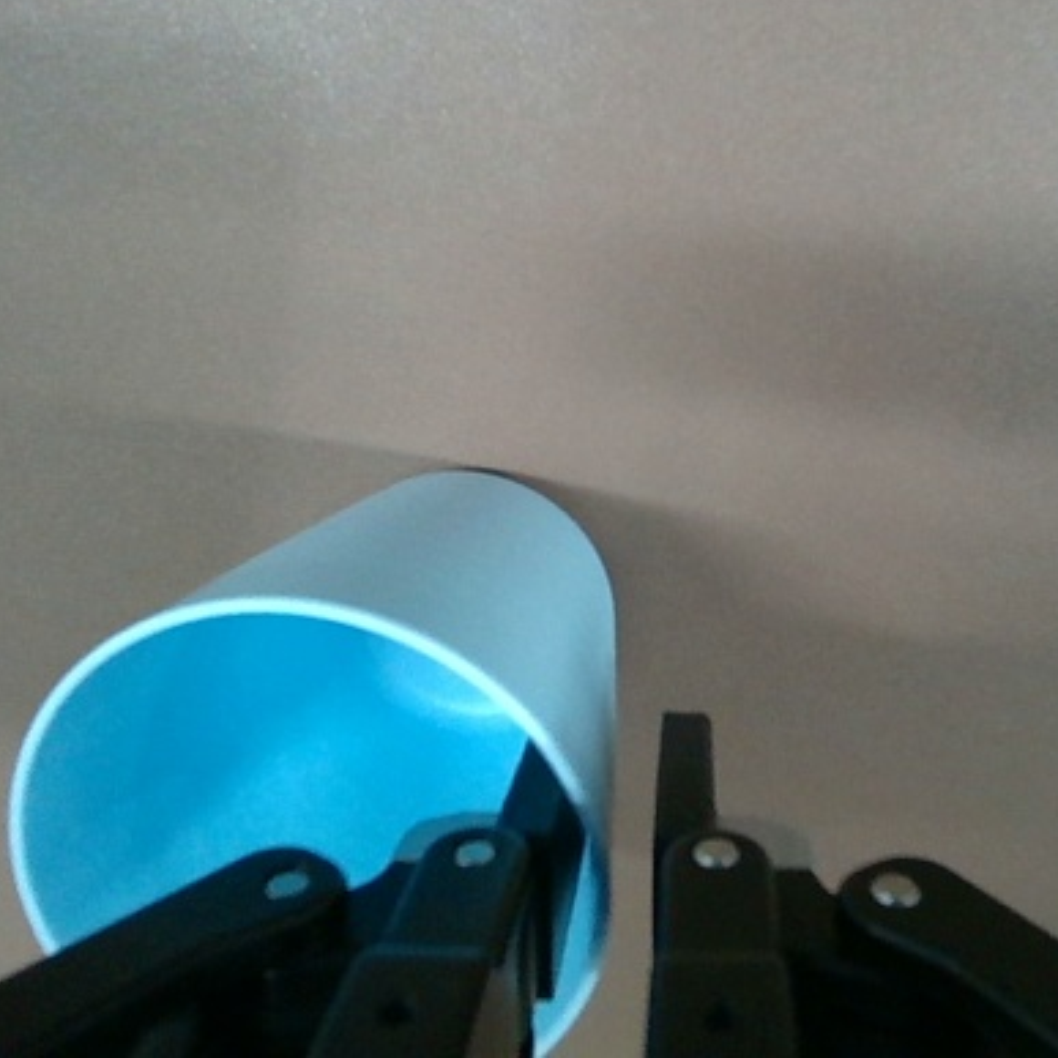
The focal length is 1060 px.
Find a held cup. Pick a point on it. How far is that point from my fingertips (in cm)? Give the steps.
Where the fingertips would meet: pixel (620, 814), depth ~ 16.4 cm
Held cup: pixel (354, 703), depth ~ 20.4 cm
Ahead = object depth - fingertip depth = 20.4 - 16.4 = 4.0 cm
Right of the fingertips ~ -5.4 cm
Down from the fingertips ~ -0.6 cm
Total distance = sqrt(ahead**2 + right**2 + down**2) = sqrt(4.0**2 + (-5.4)**2 + (-0.6)**2) = 6.7 cm
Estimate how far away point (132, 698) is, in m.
0.15
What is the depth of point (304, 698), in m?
0.20
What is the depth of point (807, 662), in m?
0.21
